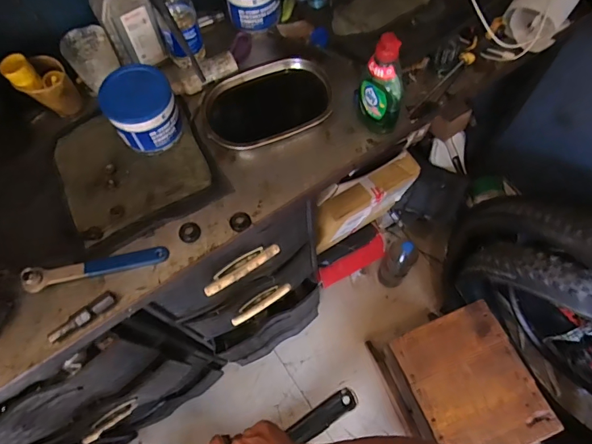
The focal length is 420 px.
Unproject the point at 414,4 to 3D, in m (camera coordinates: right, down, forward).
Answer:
(0.190, -0.350, 0.680)

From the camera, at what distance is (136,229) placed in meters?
0.619

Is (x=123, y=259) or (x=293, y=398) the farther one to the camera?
(x=293, y=398)

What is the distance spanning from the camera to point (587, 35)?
795 millimetres

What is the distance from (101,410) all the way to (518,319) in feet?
3.887

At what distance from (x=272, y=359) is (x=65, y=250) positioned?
0.869 metres

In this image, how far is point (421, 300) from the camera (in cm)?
138.4

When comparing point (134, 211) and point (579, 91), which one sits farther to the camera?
point (579, 91)

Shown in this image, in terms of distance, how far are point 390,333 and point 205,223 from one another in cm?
94.2

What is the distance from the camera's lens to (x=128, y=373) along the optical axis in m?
0.747

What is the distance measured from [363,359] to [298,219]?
29.57 inches

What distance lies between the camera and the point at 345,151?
26.10 inches

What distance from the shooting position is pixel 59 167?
670mm

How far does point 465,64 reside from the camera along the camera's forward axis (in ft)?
2.297

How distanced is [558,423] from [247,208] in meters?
0.802

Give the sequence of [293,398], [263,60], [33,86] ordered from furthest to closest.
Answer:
1. [293,398]
2. [263,60]
3. [33,86]

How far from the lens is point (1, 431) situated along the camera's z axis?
0.604 m

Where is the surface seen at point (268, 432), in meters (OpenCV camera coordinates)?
(-0.038, 0.291, 0.585)

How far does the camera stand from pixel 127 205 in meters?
0.630

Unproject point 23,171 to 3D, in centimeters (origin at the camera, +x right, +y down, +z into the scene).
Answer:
(-43.4, -8.0, 67.5)

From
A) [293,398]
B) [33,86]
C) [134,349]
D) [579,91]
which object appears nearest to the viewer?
[33,86]

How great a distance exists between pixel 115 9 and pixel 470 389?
976mm

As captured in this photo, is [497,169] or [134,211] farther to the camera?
[497,169]
